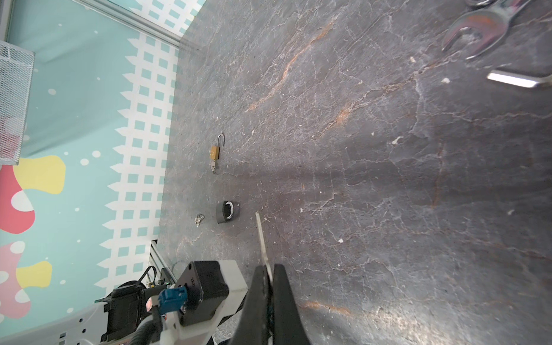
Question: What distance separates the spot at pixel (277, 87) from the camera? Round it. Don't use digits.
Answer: Twenty-eight centimetres.

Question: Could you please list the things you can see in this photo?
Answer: I can see a metal wrench, another shiny metal piece, a small brass-coloured item with a hooked top, a small dark grey item, a tiny metal piece, a white mesh item and parts of a robot on and around a dark stone-like surface.

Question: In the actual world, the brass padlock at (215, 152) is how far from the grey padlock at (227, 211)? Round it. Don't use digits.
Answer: Twelve centimetres.

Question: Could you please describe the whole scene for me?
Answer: The view is tilted and shows a dark grey, veined surface with a few small metal items and a wrench scattered on it. Dark gripper fingers reach in from the bottom, beside some black, white and blue equipment with cables. Along the left is a pale teal wall decorated with a white picket fence pattern and red and yellow shapes.

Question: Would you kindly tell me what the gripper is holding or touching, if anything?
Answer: A thin, pale, stick-like piece extends from between the dark fingers, but it isn't clear whether it is being held or is part of the gripper.

